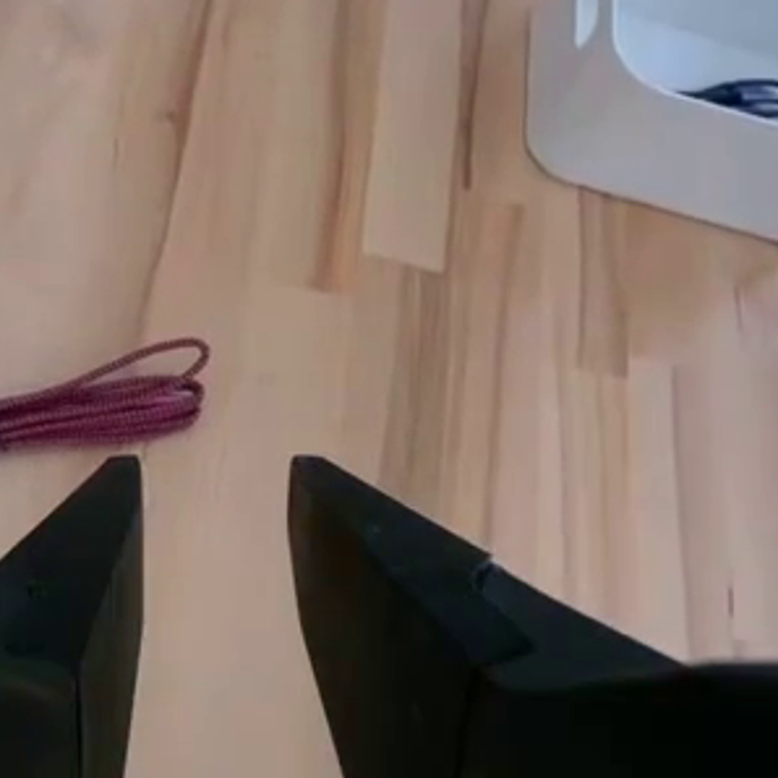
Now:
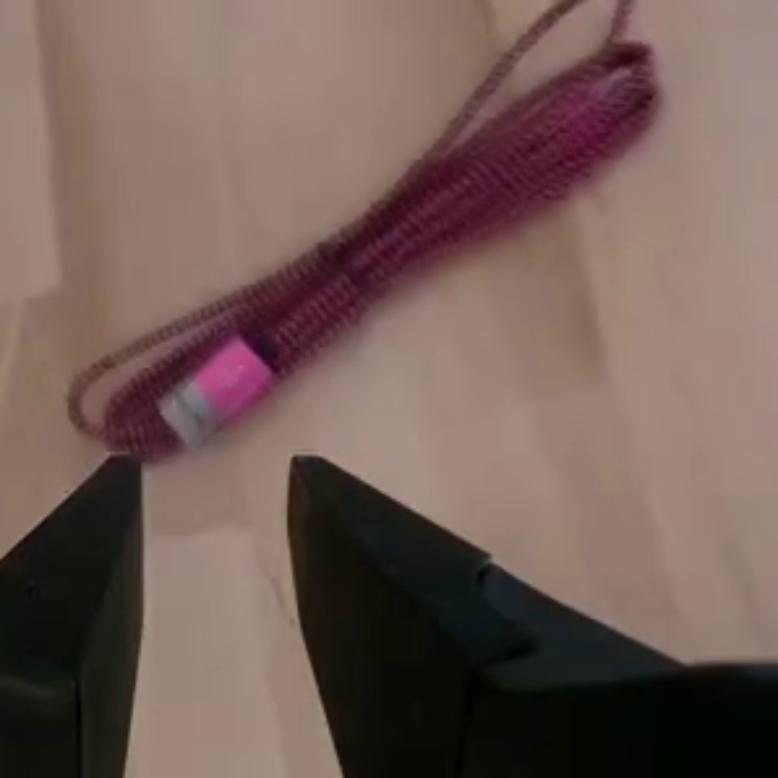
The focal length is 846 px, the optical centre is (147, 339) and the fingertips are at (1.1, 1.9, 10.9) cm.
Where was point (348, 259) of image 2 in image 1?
out of view
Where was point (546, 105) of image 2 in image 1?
[145, 388]
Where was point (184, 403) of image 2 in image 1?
out of view
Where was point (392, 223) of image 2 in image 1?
[32, 410]
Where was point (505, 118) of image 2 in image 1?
[122, 383]
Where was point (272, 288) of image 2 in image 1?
out of view
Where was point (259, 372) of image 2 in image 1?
out of view
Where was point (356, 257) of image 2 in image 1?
[1, 421]
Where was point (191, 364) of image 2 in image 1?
out of view
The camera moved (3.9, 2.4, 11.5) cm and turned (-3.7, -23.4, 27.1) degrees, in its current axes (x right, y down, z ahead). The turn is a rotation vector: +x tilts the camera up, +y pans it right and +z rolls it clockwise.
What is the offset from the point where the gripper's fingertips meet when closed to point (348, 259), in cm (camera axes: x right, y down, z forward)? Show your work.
Match in image 1: out of view, so can't triangulate
Depth ≈ 22.0 cm
Right of the camera = (x - centre x) * depth / focal length = (348 - 147) * 22.0 / 846 = 5.2 cm
Down from the camera = (y - centre y) * depth / focal length = (259 - 339) * 22.0 / 846 = -2.1 cm
From the fingertips = (right, down, depth) - fingertips = (5.2, -2.1, 22.0) - (1.1, 1.9, 10.9) = (4.1, -4.0, 11.1) cm
Would the fingertips close on that exact spot? no
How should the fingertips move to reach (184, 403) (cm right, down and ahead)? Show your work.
Match in image 1: out of view, so can't triangulate
Depth ≈ 21.9 cm
Right of the camera = (x - centre x) * depth / focal length = (184 - 147) * 21.9 / 846 = 1.0 cm
Down from the camera = (y - centre y) * depth / focal length = (403 - 339) * 21.9 / 846 = 1.7 cm
From the fingertips = (right, down, depth) - fingertips = (1.0, 1.7, 21.9) - (1.1, 1.9, 10.9) = (-0.1, -0.2, 11.0) cm
Would the fingertips close on that exact spot? no
